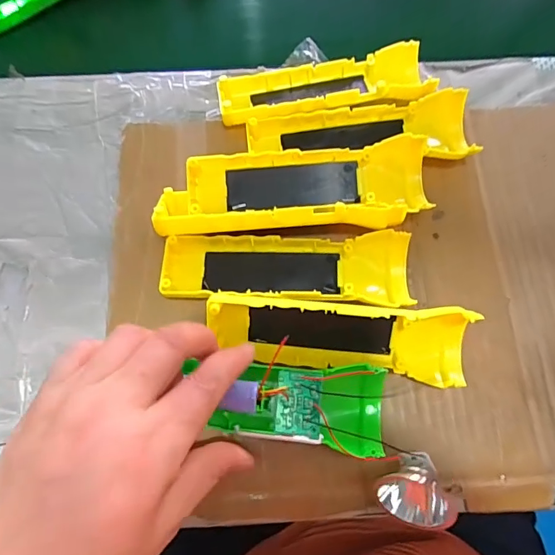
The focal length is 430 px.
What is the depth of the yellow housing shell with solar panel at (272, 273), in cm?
28.9
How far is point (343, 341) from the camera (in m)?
0.253
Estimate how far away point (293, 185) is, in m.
0.278
